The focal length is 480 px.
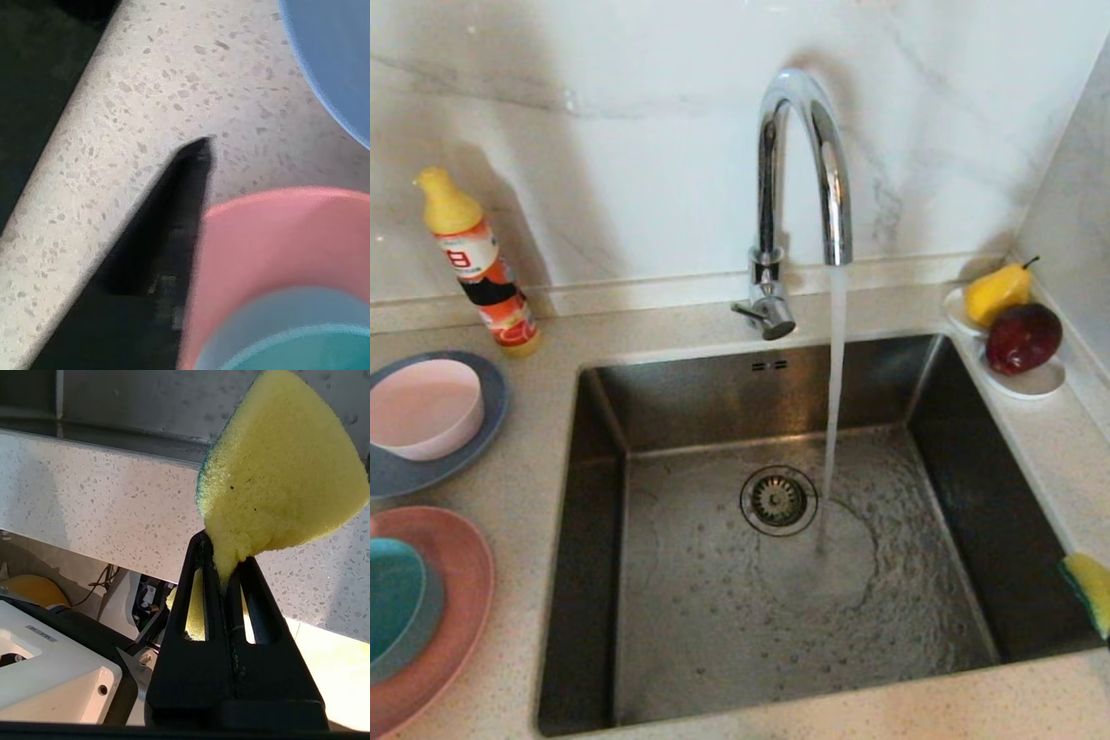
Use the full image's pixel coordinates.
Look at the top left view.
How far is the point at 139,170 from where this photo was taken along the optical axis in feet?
0.673

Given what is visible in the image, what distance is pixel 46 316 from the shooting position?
0.229 metres

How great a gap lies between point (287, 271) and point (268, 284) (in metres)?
0.010

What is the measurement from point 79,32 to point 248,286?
128 millimetres

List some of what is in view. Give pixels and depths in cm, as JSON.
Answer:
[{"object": "blue-grey plate", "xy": [357, 55], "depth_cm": 18.4}, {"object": "salmon plate", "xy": [307, 239], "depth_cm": 20.9}]

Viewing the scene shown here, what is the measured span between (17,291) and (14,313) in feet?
0.036

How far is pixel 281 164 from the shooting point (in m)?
0.207

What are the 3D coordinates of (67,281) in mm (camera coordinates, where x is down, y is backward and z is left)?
(43, -223, 50)

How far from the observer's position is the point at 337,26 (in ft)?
0.592

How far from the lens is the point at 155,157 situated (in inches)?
8.03

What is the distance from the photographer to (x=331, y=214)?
0.205 meters

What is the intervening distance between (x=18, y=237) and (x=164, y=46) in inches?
4.05

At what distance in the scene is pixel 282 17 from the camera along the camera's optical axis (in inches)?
6.77

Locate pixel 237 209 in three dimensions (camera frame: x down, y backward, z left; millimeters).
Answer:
(10, -201, -23)

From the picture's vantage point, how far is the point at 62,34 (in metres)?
0.193
